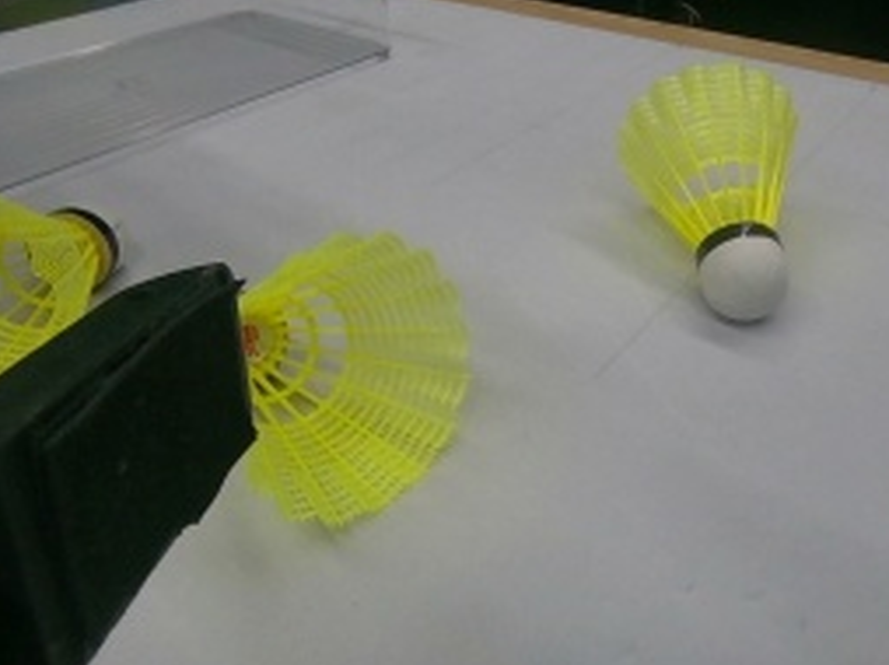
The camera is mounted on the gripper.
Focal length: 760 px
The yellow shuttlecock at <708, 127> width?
5.1 centimeters
